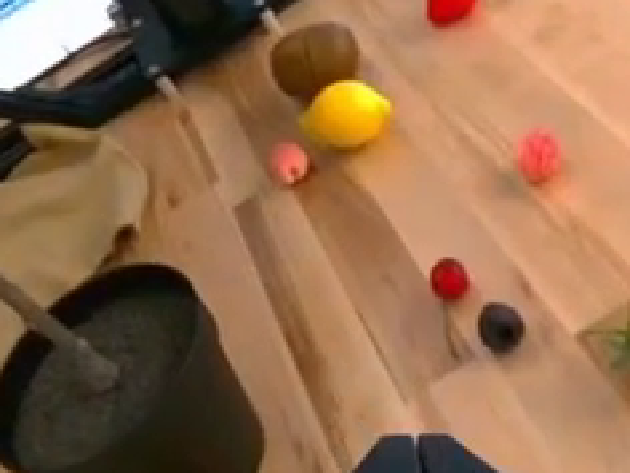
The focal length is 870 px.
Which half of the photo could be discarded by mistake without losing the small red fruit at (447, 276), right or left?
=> left
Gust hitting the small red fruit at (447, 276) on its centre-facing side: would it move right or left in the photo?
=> right
